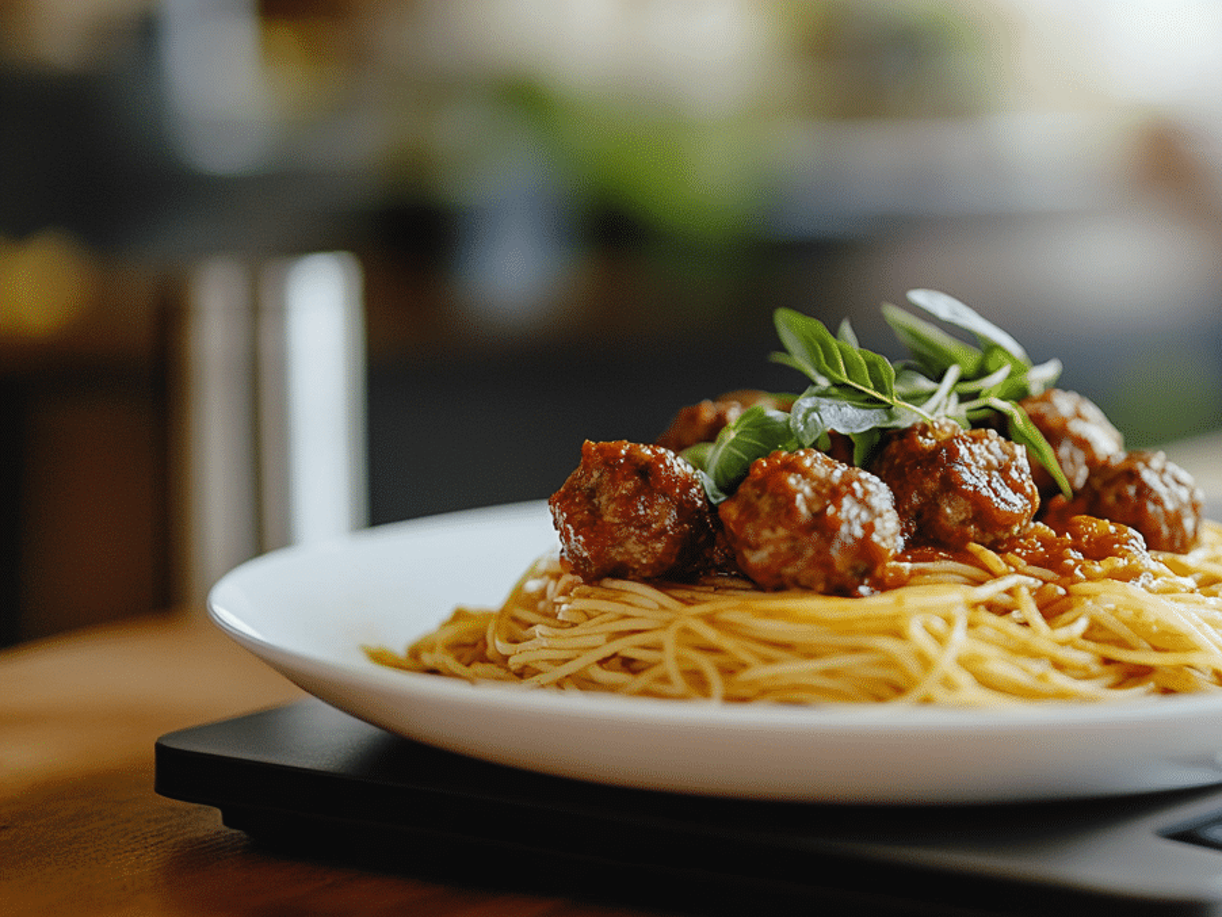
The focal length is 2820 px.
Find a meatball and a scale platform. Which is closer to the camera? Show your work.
Meatball: pixel (812, 523), depth ≈ 56.2 cm
Scale platform: pixel (925, 859), depth ≈ 48.2 cm
Compare the depths: 48.2 < 56.2
Answer: scale platform
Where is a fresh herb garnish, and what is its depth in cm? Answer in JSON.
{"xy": [885, 388], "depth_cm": 59.8}
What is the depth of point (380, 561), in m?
0.65
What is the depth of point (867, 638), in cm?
55.8
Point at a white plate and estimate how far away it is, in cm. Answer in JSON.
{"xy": [909, 755], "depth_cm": 47.0}
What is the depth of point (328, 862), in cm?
53.8
